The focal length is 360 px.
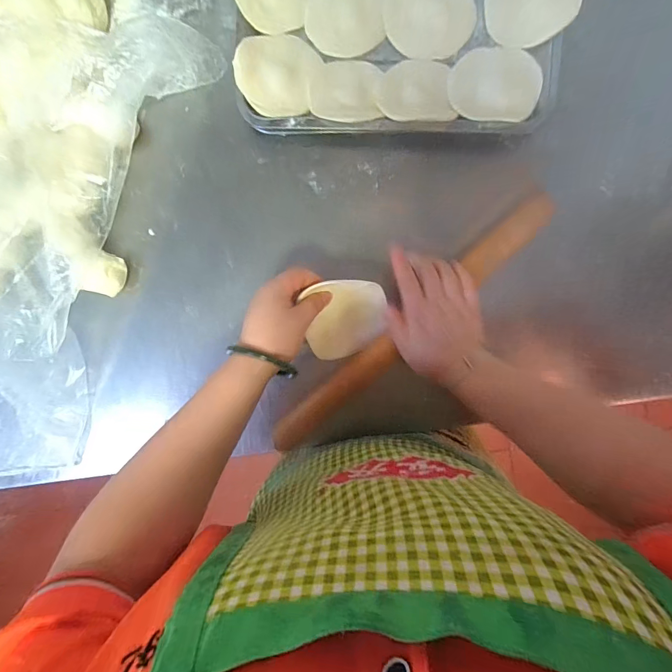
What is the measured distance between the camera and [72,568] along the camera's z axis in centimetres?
24.9

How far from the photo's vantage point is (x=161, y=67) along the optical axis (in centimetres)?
38.1

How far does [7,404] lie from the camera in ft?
1.50

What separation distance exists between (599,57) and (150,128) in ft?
1.71

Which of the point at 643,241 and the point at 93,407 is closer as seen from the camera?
the point at 643,241

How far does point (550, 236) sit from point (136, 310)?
48.9 cm

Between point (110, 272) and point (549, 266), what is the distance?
0.49 m

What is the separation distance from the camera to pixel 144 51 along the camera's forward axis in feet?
1.18

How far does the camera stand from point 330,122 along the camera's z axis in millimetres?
394

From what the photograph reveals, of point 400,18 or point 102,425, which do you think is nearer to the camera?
point 400,18

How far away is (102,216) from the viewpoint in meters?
0.39

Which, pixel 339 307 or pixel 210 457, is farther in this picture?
pixel 339 307

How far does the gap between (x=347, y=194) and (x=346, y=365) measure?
0.20m

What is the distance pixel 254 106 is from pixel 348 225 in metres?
0.16

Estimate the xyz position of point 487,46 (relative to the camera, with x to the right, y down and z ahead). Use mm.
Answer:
(168, -320, 397)

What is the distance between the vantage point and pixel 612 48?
1.308ft

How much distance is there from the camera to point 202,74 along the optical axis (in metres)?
0.41

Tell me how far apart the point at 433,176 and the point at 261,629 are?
1.344ft

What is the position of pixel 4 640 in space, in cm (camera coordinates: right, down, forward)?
(-19.0, 17.5, 21.3)

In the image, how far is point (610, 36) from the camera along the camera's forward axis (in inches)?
15.58

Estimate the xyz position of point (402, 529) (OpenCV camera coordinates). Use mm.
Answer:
(33, 97, 186)
